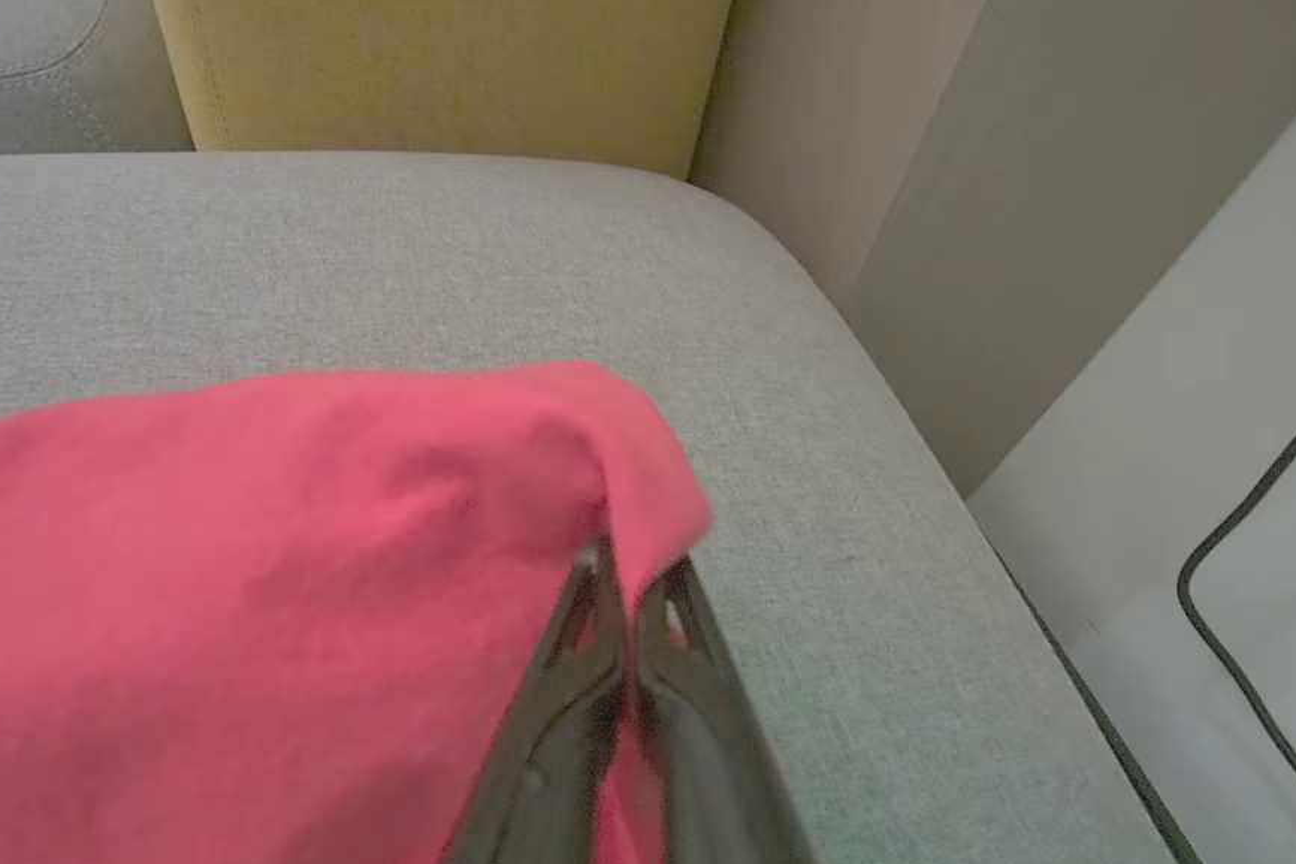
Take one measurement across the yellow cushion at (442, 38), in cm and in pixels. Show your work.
Actual size ~ 29.9 cm
Endpoints: (166, 38), (719, 38)
Apparent size = 719 - 166 = 553 px
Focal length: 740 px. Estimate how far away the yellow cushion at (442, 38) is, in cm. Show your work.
Distance = focal length * actual size / apparent size = 740 * 29.9 / 553 = 40.0 cm
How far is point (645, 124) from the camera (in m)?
0.450
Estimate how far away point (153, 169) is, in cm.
29.0
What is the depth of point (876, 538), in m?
0.234
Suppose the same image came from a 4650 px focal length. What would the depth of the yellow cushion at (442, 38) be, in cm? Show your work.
Distance = focal length * actual size / apparent size = 4650 * 29.9 / 553 = 251.4 cm
